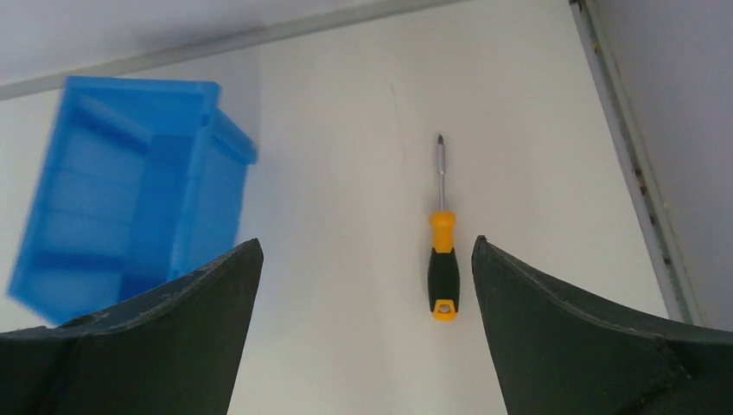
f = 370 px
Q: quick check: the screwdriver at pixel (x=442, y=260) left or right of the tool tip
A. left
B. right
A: B
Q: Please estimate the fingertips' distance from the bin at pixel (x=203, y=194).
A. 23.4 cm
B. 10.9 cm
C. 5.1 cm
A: A
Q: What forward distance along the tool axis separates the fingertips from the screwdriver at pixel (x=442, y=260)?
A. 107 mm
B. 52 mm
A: A
